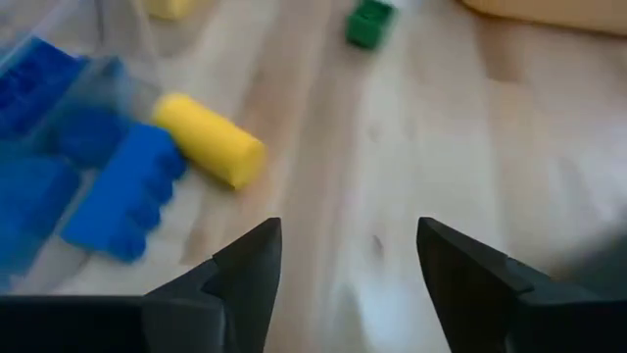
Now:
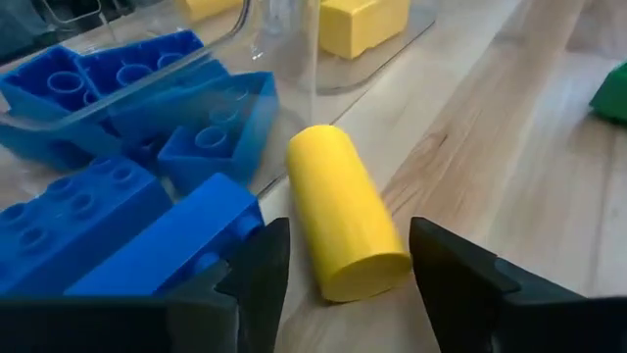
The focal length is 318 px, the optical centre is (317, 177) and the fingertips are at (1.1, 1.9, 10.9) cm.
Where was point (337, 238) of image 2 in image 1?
[226, 152]
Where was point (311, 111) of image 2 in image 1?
[158, 77]
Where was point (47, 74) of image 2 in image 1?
out of view
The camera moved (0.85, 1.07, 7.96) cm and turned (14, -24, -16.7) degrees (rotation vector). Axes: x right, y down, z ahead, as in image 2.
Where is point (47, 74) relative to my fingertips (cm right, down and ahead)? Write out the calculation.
Match in image 1: out of view, so can't triangulate
Depth by eye ≈ 13.8 cm
Right of the camera ≈ -11.9 cm
Down from the camera ≈ -4.6 cm
Offset = (right, down, depth) - fingertips = (-11.9, -4.6, 13.8) - (1.1, 1.9, 10.9) = (-13.0, -6.5, 2.9) cm
If I closed now, would that point be between the fingertips? no
